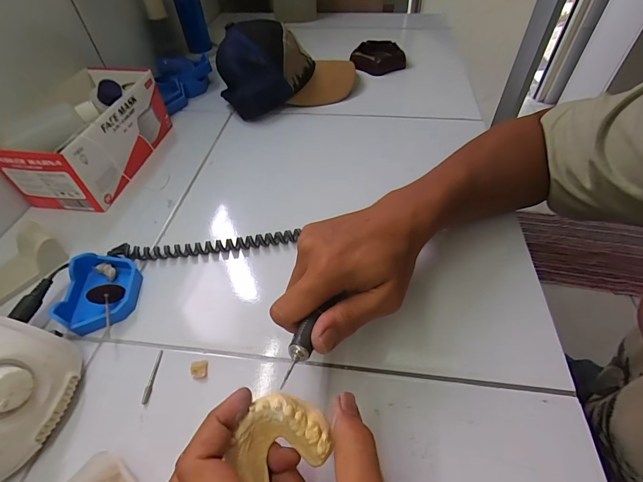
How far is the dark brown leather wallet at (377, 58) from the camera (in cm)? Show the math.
Endpoints: (349, 59), (406, 58)
True size ~ 11.0 cm
Size in the image = sqrt((406 - 349)**2 + (59 - 58)**2) = 57 px
Focal length ~ 340 px
Distance = focal length * true size / size in the image = 340 * 11.0 / 57 = 65.6 cm
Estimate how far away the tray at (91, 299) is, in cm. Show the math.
Endpoints: (51, 308), (135, 308)
True size ~ 8.1 cm
Size in the image = 135 - 51 = 84 px
Distance = focal length * true size / size in the image = 340 * 8.1 / 84 = 32.8 cm
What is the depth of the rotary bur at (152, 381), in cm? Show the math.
Endpoints: (160, 350), (143, 405)
True size ~ 4.8 cm
Size in the image = sqrt((160 - 143)**2 + (405 - 350)**2) = 58 px
Distance = focal length * true size / size in the image = 340 * 4.8 / 58 = 28.1 cm
